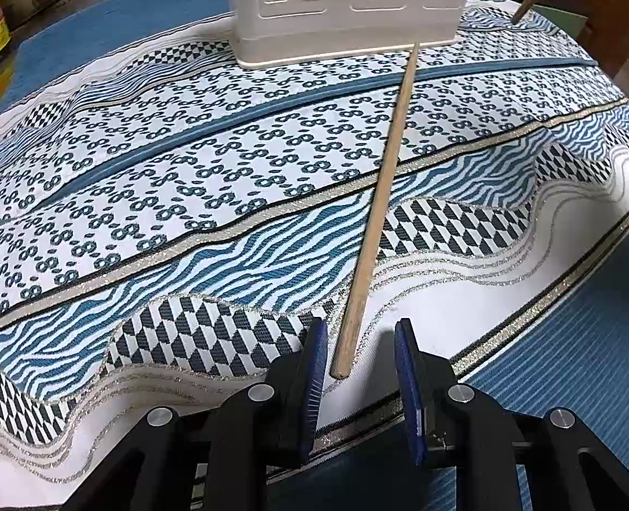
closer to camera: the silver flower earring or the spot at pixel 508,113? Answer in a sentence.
I can't see the silver flower earring here.
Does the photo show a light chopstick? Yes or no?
yes
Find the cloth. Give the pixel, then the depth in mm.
150,174, 161mm
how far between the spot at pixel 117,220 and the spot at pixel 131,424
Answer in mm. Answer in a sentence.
A string stretched from the spot at pixel 117,220 to the spot at pixel 131,424 would measure 94mm.
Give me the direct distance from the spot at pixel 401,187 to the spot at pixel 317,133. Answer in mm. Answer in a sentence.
The vector from the spot at pixel 401,187 to the spot at pixel 317,133 has a length of 56mm.
